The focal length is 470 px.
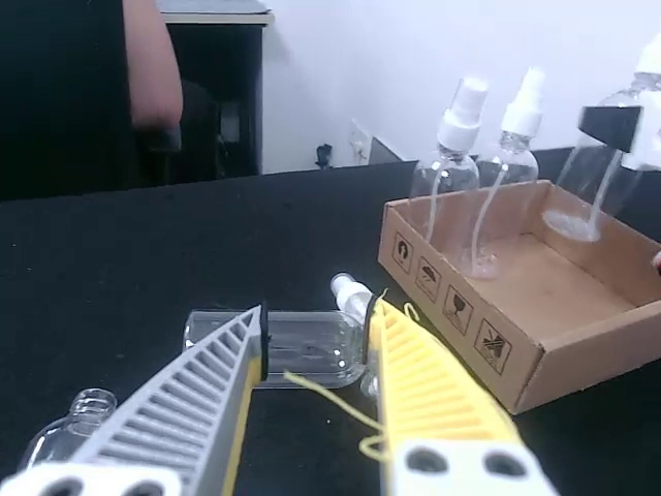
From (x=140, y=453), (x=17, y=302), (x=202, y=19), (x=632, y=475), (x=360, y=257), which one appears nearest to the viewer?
(x=140, y=453)

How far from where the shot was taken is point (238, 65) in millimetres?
1545

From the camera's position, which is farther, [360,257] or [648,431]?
[360,257]

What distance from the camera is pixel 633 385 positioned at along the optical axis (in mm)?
277

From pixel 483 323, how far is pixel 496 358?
1.9 cm

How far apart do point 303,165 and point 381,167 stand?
51.16 inches

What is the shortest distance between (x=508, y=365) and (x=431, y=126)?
0.991 metres

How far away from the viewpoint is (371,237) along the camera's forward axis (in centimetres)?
39.3

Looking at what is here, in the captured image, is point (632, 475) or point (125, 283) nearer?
point (632, 475)

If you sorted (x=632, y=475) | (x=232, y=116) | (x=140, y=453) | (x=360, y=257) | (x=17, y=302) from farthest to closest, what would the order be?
1. (x=232, y=116)
2. (x=360, y=257)
3. (x=17, y=302)
4. (x=632, y=475)
5. (x=140, y=453)

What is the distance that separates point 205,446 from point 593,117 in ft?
0.880

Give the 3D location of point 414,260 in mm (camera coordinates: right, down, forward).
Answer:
(65, 12, 316)

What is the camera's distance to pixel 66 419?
0.699 ft

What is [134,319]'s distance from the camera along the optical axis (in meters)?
0.298

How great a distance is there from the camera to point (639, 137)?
0.754 ft

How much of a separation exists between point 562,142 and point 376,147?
26.63 inches

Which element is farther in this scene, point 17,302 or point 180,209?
point 180,209

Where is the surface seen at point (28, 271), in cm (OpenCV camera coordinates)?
(-20.4, 2.0, 33.2)

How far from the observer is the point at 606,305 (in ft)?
1.101

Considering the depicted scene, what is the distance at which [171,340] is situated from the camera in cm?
28.6

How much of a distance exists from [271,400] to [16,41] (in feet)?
1.751

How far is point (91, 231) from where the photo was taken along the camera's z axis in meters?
0.376

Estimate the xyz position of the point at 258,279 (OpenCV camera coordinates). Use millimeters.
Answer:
(-43, 26, 339)
